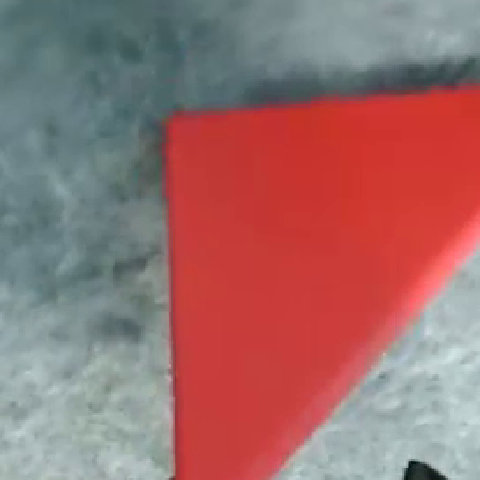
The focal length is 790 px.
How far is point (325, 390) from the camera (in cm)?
10.8
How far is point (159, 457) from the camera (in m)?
0.151
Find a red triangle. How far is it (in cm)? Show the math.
Pixel: (322, 216)
Endpoints: (168, 125), (400, 329)
Span in the image = √((400 - 168)² + (329 - 125)²) = 309 px
Real span ≈ 4.8 cm
Depth = focal length × real span / span in the image = 790 × 4.8 / 309 = 12.3 cm
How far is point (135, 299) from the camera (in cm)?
14.1
